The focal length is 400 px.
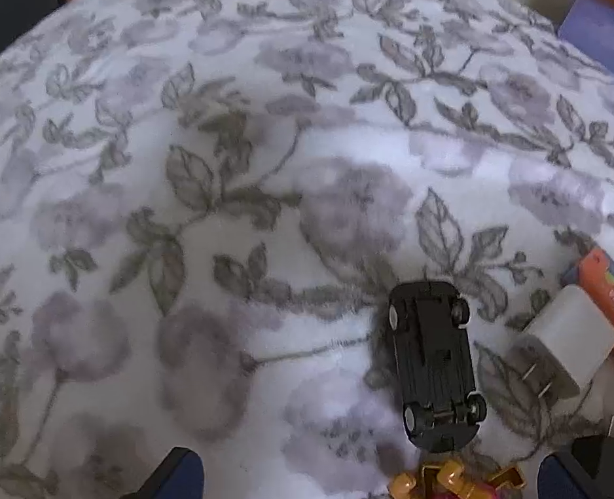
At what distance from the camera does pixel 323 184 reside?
22.2 centimetres

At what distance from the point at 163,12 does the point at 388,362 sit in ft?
1.23

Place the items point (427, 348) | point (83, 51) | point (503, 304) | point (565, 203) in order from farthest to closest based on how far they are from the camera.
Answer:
point (83, 51) > point (565, 203) > point (503, 304) > point (427, 348)

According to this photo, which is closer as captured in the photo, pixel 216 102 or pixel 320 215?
pixel 320 215

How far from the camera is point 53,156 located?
245 mm

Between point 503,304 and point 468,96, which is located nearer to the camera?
point 503,304

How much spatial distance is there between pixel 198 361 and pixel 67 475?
0.09m

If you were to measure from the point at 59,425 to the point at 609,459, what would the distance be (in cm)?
27.1

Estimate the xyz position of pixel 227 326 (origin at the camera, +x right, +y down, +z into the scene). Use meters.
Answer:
(-0.038, 0.035, 0.186)

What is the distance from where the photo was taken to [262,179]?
0.22m

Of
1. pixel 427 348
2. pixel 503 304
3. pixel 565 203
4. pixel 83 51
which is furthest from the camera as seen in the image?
pixel 83 51

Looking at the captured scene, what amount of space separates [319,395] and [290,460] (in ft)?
0.10

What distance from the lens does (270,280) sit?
19.6cm

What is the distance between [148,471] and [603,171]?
34.7cm

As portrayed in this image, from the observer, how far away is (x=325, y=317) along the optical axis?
187 mm

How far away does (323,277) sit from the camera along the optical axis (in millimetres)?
197

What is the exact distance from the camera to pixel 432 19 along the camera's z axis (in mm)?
319

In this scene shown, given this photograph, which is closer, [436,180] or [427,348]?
[427,348]

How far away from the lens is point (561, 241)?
0.689ft

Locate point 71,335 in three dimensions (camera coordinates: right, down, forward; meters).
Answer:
(-0.127, 0.038, 0.184)

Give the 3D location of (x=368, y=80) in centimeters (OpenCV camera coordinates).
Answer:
(3.9, -12.3, 26.9)

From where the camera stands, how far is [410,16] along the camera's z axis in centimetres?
31.8

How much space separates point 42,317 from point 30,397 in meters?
0.04
